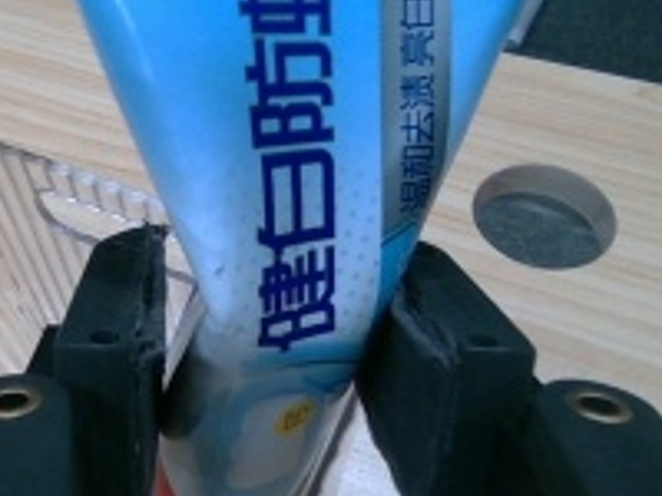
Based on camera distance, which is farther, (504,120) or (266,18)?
(504,120)

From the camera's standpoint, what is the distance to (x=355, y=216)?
0.076 m

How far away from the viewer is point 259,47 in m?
0.067

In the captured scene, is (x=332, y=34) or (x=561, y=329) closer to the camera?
(x=332, y=34)

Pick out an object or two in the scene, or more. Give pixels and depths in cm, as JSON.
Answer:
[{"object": "toothpaste tube", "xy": [299, 117], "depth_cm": 7.0}]

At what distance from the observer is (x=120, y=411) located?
72mm

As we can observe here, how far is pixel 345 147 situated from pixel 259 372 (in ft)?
0.085

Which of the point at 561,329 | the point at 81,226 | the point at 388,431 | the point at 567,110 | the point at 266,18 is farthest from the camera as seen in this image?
the point at 567,110

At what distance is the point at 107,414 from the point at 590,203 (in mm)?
252

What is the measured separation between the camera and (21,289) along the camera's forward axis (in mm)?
185

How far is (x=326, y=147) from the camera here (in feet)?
0.237

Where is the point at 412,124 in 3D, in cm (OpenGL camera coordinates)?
(0.8, 1.2, -7.5)

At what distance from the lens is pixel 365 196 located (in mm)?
76

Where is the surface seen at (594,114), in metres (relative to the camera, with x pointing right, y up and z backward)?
(0.104, 0.054, -0.315)

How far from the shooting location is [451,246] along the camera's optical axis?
0.273 metres

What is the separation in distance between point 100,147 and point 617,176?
206 millimetres

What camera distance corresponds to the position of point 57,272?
0.171m

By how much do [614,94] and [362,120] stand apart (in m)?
0.278
